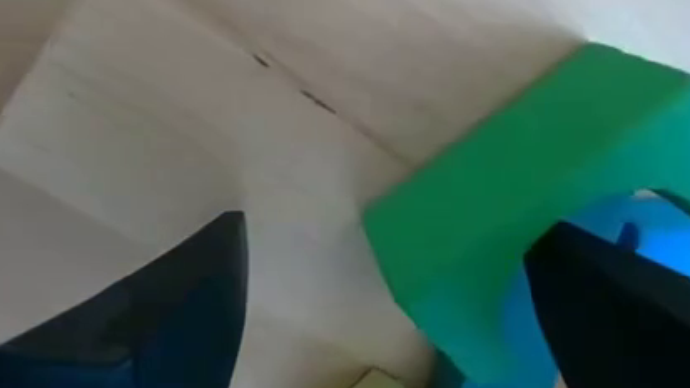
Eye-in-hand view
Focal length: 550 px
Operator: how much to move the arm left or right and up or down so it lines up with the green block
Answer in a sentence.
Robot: Shift it 22 millimeters right and 14 millimeters up.
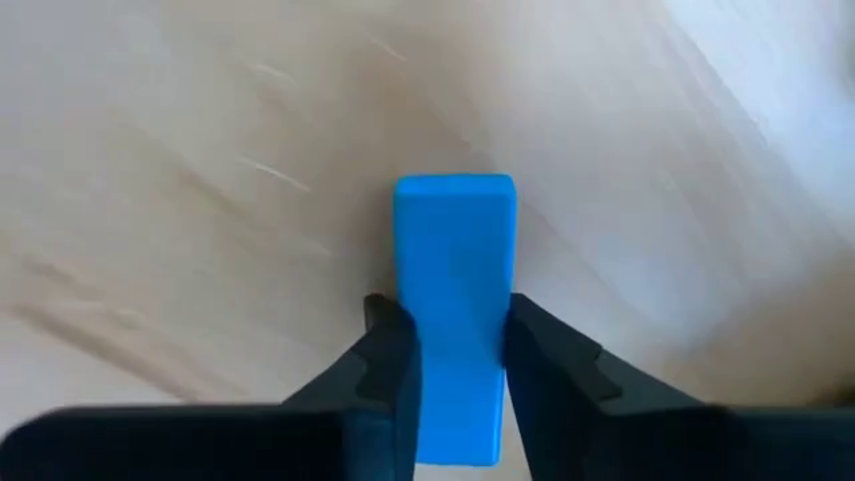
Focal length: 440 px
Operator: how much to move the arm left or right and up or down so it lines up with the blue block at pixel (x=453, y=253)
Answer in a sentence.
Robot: Shift it 5 millimeters left and 22 millimeters up.
